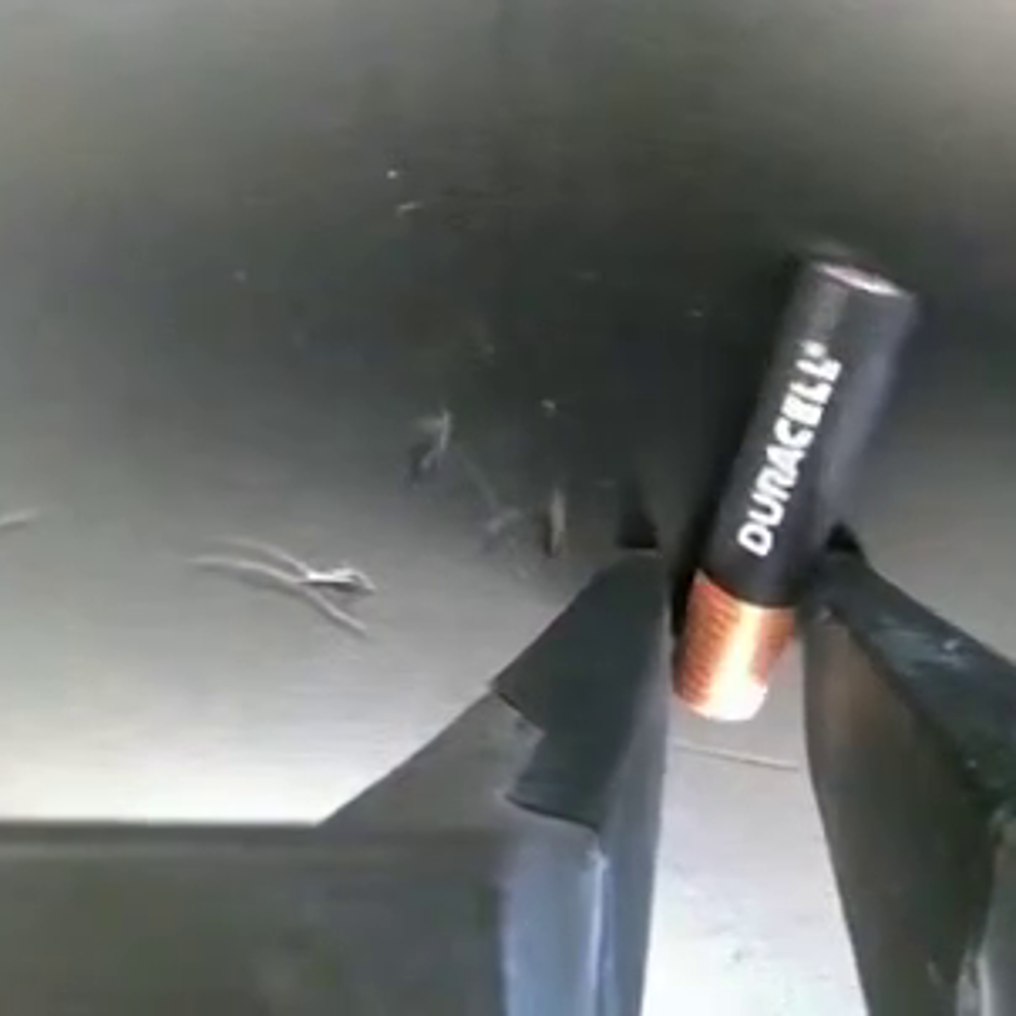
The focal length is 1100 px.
If you walked around to the far side and faced the camera, would the black-and-copper cylindrical battery at (782, 479) be on your left or right relative to the dark worktop at (35, 206)? Return JSON. -> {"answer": "left"}
If this photo were flipped top to bottom, which half would the dark worktop at (35, 206) appear in, right or left? Return JSON. -> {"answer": "left"}
Cropping away the lower part of the picture bit by bit, which of the dark worktop at (35, 206) or the black-and-copper cylindrical battery at (782, 479) is the last to remain? Return JSON. -> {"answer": "the dark worktop"}
